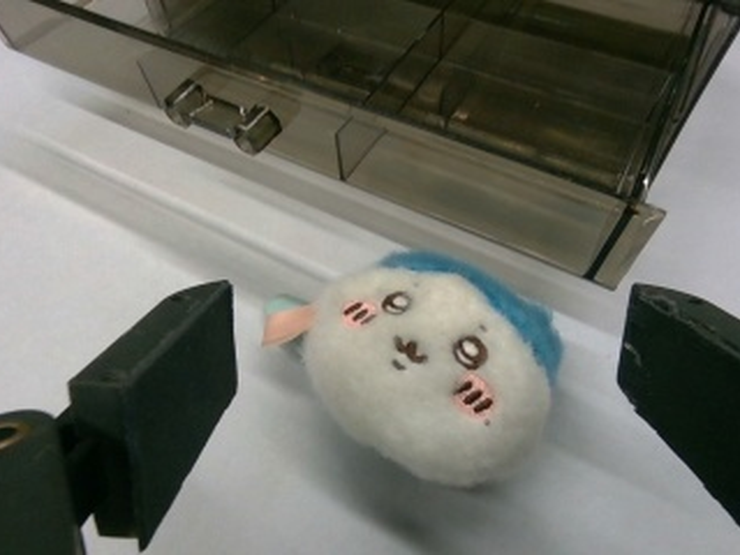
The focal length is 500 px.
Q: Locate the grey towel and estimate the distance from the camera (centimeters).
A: Grey towel not found.
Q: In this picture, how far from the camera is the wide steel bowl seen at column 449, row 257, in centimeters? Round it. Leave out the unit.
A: Wide steel bowl not visible.
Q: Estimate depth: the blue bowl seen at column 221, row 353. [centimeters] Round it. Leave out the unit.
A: Blue bowl not visible.
